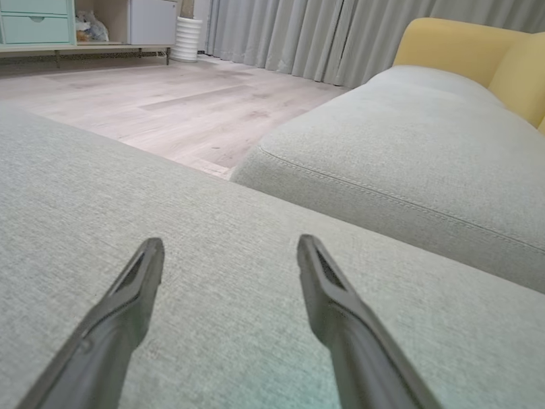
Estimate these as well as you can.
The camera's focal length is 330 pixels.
Along the viewing direction, how far away is pixel (462, 241) in metres? Just the number.

0.40

Along the viewing direction, how far away is pixel (140, 78) in metres? Just the number.

2.24

Along the viewing direction, how far away is pixel (376, 29) in metres? Just the number.

3.21

Along the viewing direction, how far away is pixel (277, 294) in metres? Just the number.

0.15

Along the viewing direction, how far away is pixel (155, 32) in metres? Just the number.

2.58

Along the viewing direction, how far away is pixel (120, 116) in metres? Just the number.

1.49

Depth estimate for pixel (449, 335), please. Answer in metres. Just the number.

0.16

